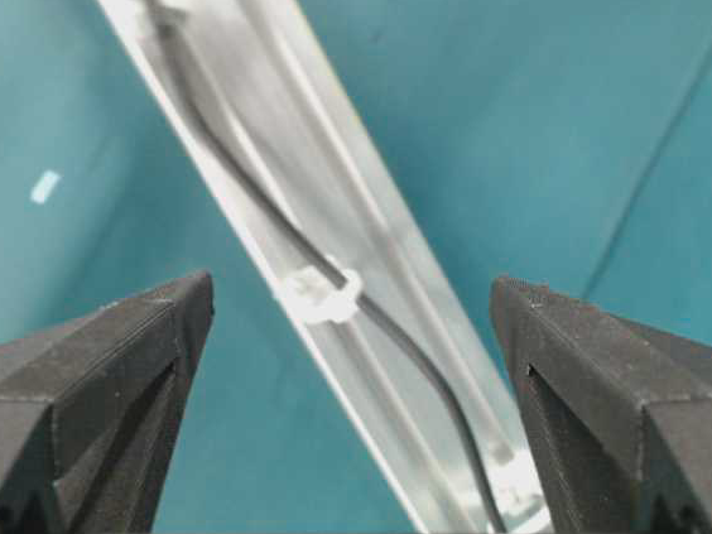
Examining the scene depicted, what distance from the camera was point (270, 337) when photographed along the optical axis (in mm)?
338

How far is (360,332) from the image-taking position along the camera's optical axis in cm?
33.3

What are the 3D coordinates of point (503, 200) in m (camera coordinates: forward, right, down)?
(0.356, 0.064, -0.029)

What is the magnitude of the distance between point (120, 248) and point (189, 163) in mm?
43

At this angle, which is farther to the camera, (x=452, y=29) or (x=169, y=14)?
(x=452, y=29)

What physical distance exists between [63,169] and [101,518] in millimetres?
226

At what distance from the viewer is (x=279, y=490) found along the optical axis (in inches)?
13.63

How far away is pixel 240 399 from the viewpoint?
1.110 ft

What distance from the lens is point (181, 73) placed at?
307mm

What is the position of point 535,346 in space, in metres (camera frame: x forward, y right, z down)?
(0.126, 0.028, 0.012)

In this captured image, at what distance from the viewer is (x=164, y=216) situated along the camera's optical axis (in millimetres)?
324

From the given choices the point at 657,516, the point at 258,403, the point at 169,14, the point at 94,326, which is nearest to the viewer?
the point at 657,516

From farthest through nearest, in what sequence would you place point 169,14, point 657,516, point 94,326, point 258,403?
point 258,403
point 169,14
point 94,326
point 657,516

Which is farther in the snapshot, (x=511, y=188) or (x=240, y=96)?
(x=511, y=188)

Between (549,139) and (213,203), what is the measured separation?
0.485 feet

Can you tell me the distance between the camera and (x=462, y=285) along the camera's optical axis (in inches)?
13.92

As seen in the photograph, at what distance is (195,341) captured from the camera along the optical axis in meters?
0.145

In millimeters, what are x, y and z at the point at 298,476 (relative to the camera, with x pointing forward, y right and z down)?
(347, -24, 89)

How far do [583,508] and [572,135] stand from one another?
267mm

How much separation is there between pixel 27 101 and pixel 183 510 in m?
0.173

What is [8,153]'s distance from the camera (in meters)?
0.309

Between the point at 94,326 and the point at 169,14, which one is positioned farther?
the point at 169,14

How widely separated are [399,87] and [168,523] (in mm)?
203
